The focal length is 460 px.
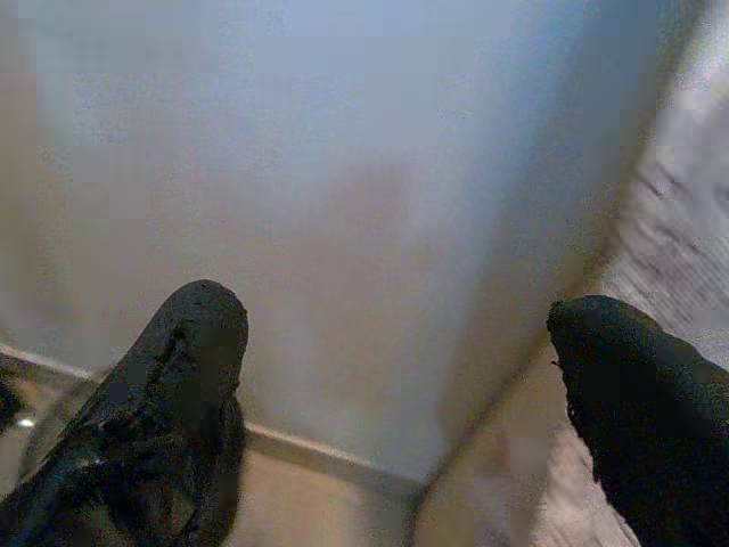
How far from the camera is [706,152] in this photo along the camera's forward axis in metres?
0.132

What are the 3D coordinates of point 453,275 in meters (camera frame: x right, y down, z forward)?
(0.081, 0.002, 0.408)

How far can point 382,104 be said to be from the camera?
1.041 feet

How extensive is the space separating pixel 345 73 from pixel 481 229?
0.156 m

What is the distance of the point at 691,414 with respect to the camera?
0.064 meters

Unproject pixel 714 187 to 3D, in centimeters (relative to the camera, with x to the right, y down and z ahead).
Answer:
(10.1, -2.4, 13.1)

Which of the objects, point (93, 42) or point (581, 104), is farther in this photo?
point (93, 42)

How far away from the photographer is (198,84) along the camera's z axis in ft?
1.126

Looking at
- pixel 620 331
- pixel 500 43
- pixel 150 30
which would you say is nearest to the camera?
pixel 620 331

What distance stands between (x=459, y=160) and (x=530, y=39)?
0.089 m

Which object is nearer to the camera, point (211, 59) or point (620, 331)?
point (620, 331)

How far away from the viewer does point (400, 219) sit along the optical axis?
0.381 metres

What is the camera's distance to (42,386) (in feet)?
2.791

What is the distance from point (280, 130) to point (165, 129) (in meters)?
0.103

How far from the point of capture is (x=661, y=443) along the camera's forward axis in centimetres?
6.9

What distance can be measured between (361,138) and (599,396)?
284mm

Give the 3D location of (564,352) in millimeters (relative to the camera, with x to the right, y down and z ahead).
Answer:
(43, 17, 99)

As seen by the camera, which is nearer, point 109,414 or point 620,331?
point 109,414

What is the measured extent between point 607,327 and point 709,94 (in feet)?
0.307

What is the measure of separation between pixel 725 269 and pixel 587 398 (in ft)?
0.255

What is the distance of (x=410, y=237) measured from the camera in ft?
1.283

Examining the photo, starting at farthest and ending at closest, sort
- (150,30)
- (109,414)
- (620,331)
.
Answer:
1. (150,30)
2. (620,331)
3. (109,414)

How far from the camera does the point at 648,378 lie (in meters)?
0.073
